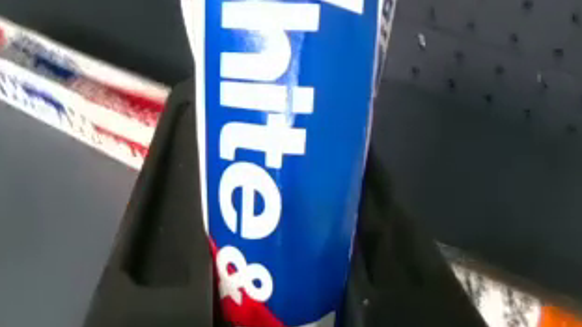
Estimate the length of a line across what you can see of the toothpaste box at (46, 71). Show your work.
Real size ≈ 4.7 cm
Opposite edges: (28, 110), (60, 45)
Apparent size = √((60 - 28)² + (110 - 45)²) = 72 px
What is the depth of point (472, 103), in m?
0.379
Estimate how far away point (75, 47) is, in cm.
44.0
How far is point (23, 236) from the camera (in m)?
0.339
